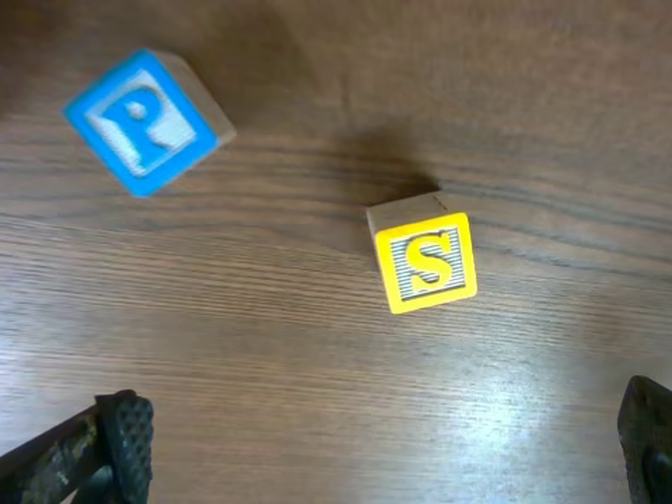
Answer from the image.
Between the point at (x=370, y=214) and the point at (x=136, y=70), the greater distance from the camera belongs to the point at (x=370, y=214).
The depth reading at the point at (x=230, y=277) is 18.2cm.
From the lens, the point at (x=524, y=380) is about 20.1cm away.
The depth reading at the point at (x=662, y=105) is 16.1cm.
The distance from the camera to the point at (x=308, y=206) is 17.2cm.
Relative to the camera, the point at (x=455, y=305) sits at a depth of 18.8cm.
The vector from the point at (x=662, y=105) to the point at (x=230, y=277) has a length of 17.8cm.
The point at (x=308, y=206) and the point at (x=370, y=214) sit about 2.4cm from each other.
